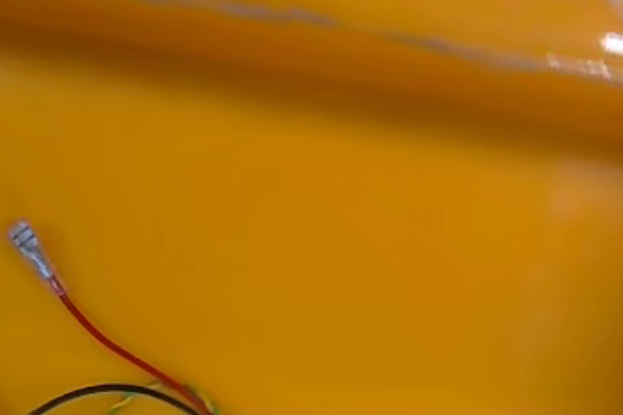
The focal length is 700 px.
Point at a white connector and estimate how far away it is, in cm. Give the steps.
Location: (23, 238)
Opposite edges: (14, 224), (56, 287)
Span in pixels = sqrt((56 - 14)**2 + (287 - 224)**2) = 76 px
True span ~ 2.0 cm
Distance = focal length * true span / span in pixels = 700 * 2.0 / 76 = 18.4 cm
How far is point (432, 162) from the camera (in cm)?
18.3
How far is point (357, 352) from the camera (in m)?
0.20
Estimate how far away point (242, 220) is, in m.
0.19
